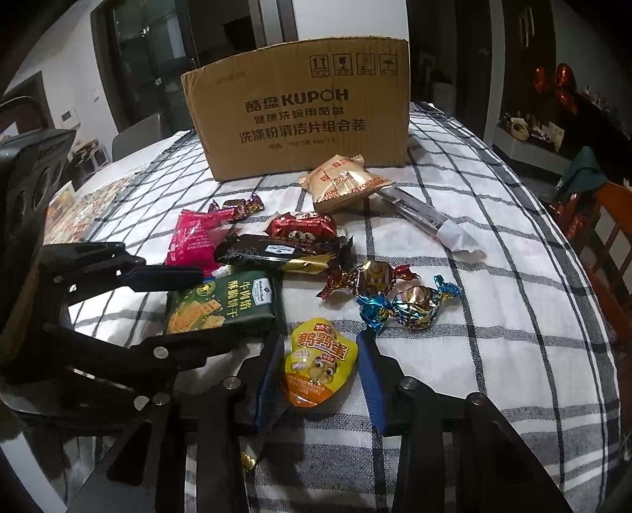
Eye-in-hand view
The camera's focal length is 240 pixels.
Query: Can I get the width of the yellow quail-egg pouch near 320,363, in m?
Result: 0.033
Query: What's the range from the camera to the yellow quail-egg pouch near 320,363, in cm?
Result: 10.8
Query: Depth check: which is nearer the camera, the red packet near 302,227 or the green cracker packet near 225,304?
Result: green cracker packet
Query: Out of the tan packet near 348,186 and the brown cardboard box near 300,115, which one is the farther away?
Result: brown cardboard box
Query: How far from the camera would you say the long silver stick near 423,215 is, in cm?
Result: 17.2
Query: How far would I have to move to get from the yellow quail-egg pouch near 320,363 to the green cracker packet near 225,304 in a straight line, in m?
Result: 0.068
